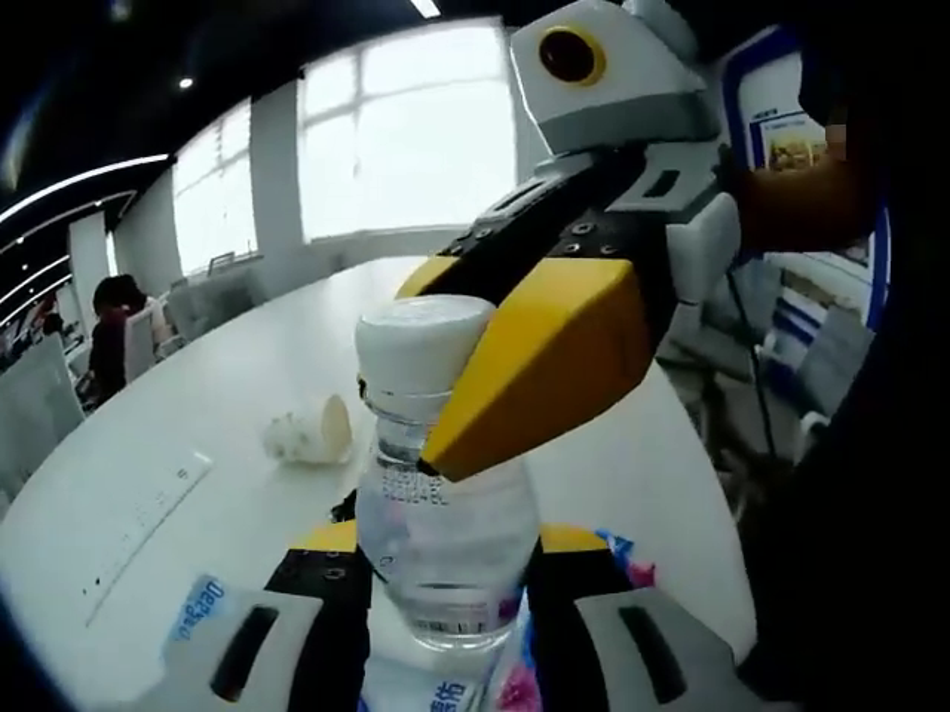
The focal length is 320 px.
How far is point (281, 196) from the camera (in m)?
2.344
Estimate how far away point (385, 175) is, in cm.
214.3
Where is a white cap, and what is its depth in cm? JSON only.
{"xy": [417, 341], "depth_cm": 5.6}
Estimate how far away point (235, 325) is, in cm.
80.0
